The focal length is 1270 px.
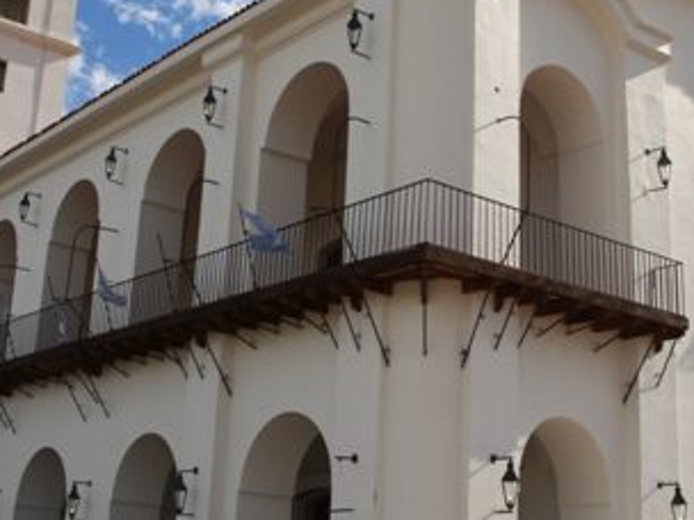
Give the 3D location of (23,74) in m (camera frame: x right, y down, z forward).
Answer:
(-7.76, -4.47, 30.28)

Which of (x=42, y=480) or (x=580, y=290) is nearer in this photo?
(x=580, y=290)

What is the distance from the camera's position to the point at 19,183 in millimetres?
22625

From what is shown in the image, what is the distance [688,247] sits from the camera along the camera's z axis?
1666cm

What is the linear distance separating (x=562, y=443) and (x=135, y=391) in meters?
5.82

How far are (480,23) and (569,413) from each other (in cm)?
448

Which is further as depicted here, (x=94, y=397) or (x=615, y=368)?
(x=94, y=397)

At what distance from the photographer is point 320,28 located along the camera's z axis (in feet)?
51.0

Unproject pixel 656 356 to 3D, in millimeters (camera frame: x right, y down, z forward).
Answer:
(3695, 1154, 15288)

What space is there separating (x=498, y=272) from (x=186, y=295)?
5.79 m

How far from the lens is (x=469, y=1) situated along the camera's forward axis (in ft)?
46.5

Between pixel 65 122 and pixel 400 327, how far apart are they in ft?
30.4

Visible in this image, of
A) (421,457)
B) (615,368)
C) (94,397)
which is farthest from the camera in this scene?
(94,397)

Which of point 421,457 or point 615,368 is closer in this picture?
point 421,457

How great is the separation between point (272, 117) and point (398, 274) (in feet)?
13.6

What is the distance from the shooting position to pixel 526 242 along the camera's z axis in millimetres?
15635

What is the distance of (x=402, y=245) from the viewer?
13318 mm

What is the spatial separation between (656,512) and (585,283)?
9.00ft

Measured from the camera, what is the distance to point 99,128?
793 inches

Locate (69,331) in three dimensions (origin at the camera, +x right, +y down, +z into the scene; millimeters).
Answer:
(-4469, 1154, 20480)

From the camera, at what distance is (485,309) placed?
521 inches

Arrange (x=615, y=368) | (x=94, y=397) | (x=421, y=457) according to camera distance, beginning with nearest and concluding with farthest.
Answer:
1. (x=421, y=457)
2. (x=615, y=368)
3. (x=94, y=397)

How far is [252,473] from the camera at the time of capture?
14.8 metres
